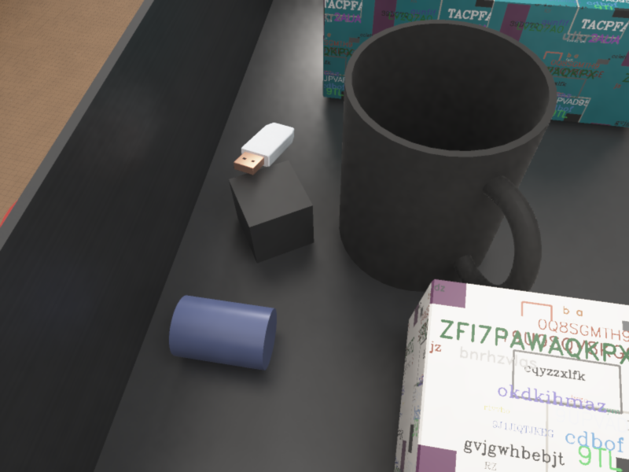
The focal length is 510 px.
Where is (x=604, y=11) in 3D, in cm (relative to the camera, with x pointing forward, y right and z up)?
(27.8, 15.8, 12.2)

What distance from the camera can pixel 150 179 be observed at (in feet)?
0.795

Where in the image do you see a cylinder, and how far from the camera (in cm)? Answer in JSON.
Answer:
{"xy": [223, 332], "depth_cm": 23.0}

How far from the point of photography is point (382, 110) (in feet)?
0.882

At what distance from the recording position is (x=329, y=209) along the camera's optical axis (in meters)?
0.303

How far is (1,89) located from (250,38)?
4.496 feet

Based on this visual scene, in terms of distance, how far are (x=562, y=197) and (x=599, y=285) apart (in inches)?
2.39

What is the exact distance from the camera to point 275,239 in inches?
10.72

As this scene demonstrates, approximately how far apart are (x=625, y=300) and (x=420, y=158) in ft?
0.513

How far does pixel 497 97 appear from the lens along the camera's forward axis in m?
0.247

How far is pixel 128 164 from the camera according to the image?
21.9 centimetres

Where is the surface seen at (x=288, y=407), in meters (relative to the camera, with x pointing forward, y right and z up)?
(0.238, -0.012, -0.080)

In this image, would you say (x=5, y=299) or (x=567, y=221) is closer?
(x=5, y=299)

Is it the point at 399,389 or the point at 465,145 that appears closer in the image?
the point at 399,389

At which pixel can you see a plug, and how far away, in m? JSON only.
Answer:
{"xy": [264, 148], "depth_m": 0.278}

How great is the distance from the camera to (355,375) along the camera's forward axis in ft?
0.807

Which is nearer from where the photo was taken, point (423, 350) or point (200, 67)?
point (423, 350)

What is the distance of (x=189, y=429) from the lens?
0.233 m

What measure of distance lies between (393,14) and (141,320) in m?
0.221
